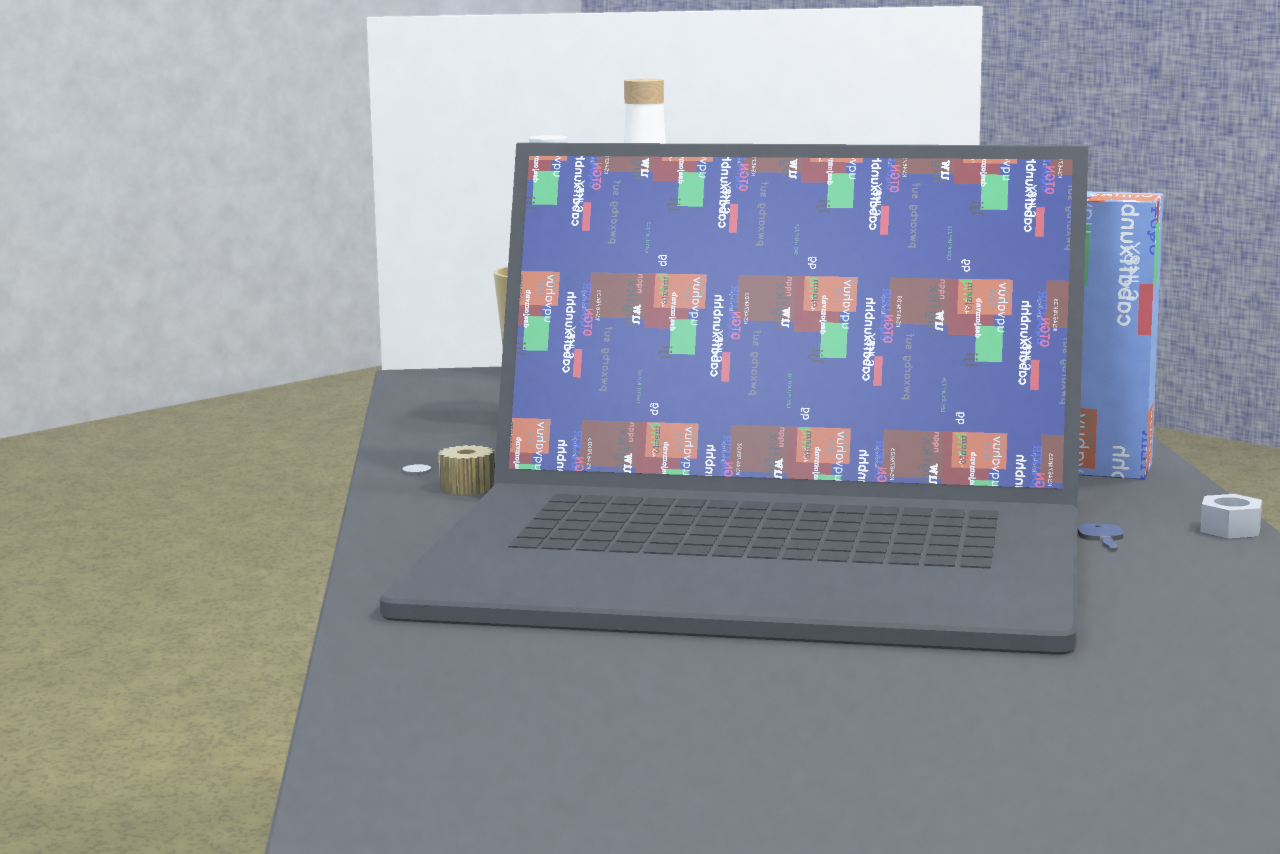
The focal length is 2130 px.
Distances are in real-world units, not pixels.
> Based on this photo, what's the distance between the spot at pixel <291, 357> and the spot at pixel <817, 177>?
4.36 m
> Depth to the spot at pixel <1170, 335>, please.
4.86 m
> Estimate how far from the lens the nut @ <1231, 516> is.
1.21 m
